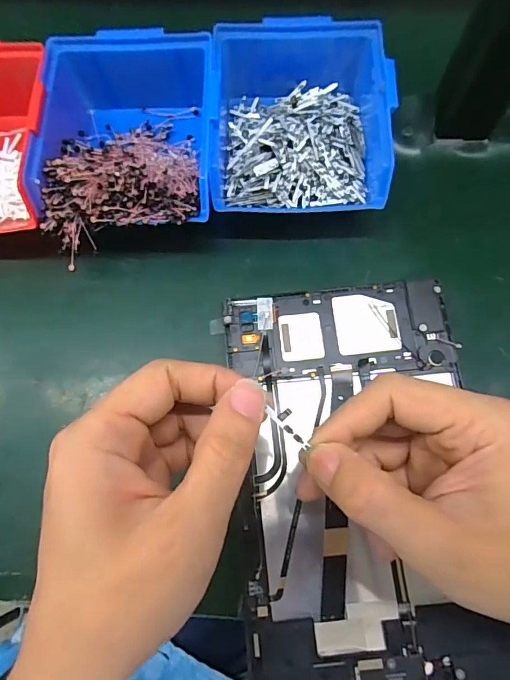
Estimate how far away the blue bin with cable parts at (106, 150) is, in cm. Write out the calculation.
Edges: (72, 37), (72, 271)
Physical span ≈ 17.5 cm
Apparent span = 271 − 37 = 234 px
Focal length ≈ 430 px
Distance from the camera = focal length × physical span / apparent span = 430 × 17.5 / 234 = 32.2 cm
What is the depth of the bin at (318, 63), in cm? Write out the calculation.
Edges: (306, 17), (305, 212)
Physical span ≈ 14.7 cm
Apparent span = √((306 − 305)² + (212 − 17)²) = 195 px
Distance from the camera = focal length × physical span / apparent span = 430 × 14.7 / 195 = 32.4 cm
